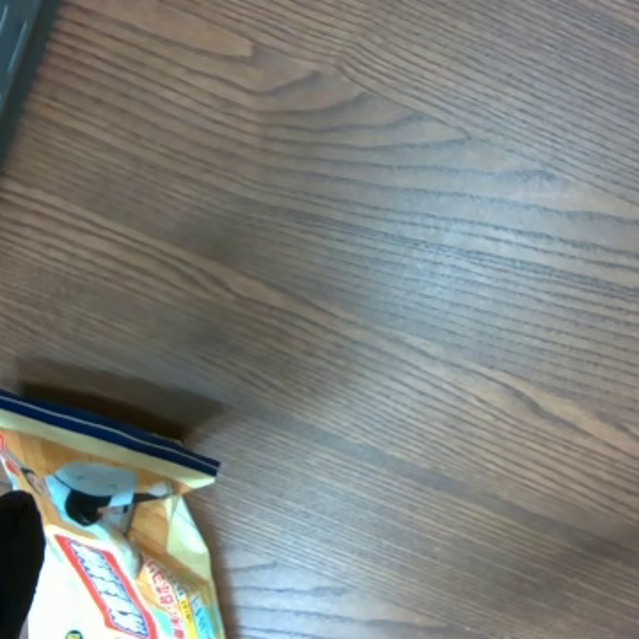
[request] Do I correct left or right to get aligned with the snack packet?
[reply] Left
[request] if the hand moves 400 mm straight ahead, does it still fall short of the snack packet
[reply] No
